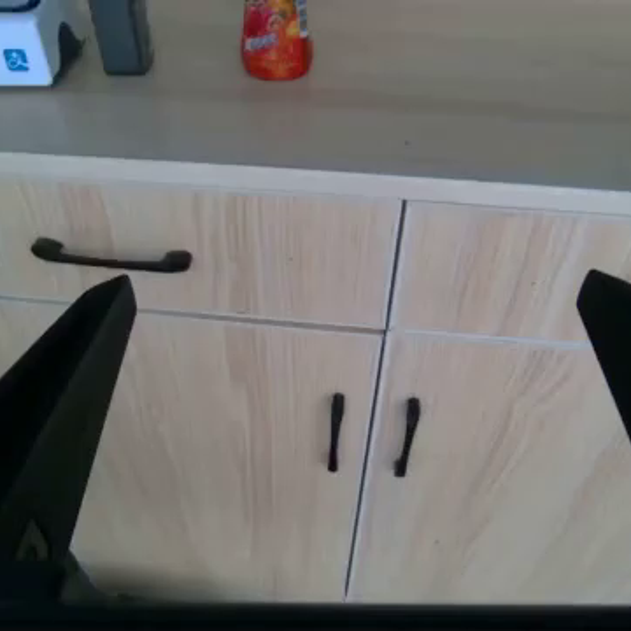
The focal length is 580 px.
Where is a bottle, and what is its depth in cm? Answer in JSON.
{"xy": [276, 28], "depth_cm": 46.5}
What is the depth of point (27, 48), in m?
0.461
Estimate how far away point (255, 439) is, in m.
0.647
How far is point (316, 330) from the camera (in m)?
0.503
